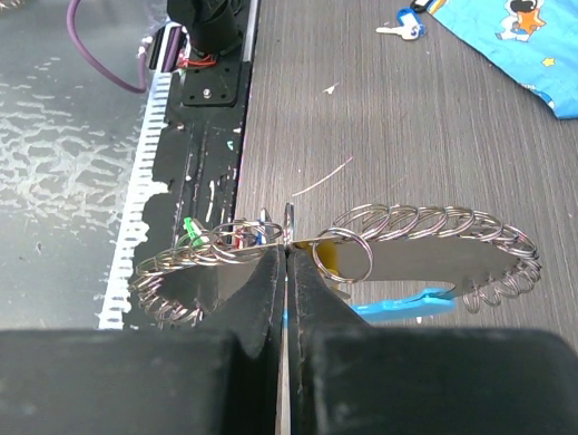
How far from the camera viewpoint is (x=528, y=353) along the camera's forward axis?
3.4cm

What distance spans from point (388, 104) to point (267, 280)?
0.438m

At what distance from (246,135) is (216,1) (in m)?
0.147

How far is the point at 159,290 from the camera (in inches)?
7.10

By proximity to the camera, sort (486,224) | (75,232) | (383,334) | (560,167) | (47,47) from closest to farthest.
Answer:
(383,334) → (486,224) → (560,167) → (75,232) → (47,47)

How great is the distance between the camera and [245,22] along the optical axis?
576 mm

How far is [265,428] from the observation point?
66mm

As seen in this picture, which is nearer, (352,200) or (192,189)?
(352,200)

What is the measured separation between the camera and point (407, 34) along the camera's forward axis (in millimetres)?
535

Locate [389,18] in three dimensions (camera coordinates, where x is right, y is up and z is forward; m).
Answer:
(0.128, 0.255, 0.550)

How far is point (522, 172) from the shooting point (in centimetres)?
45.1

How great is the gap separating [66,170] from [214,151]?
187 millimetres

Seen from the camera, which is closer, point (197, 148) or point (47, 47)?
point (197, 148)

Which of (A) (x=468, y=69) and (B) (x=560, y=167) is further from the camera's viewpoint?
(A) (x=468, y=69)

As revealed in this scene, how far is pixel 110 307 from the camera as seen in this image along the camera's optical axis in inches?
18.19

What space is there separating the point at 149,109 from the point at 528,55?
0.456m

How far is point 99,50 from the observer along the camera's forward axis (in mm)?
601

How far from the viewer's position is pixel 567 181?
0.441 m

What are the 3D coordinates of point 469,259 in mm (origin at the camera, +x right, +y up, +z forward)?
(69, -16, 168)

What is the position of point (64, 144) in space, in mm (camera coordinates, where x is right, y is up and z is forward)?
(-283, 92, 548)

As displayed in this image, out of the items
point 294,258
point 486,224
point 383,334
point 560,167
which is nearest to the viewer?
point 383,334

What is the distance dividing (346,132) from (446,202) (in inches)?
5.33

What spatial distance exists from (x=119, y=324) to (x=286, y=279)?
390 mm
